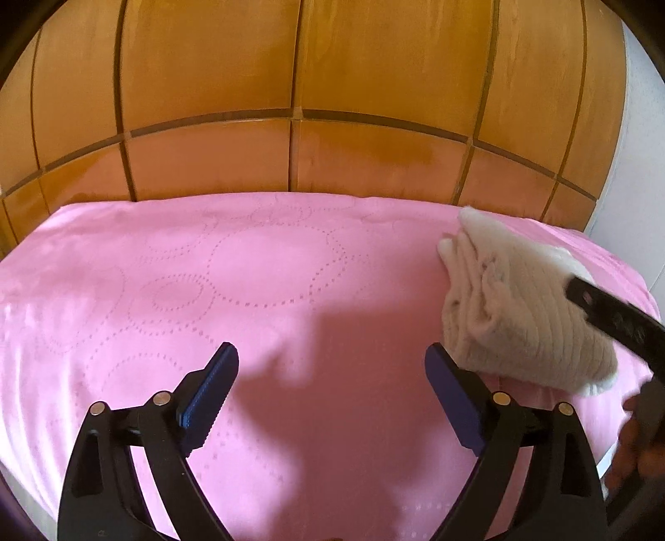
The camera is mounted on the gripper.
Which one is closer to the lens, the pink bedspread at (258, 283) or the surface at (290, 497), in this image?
surface at (290, 497)

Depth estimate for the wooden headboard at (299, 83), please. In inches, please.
13.7

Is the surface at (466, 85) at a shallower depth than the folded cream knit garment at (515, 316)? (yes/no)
No

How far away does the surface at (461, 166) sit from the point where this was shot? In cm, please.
47.5

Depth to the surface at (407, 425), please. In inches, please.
6.6

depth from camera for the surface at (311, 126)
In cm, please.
40.9

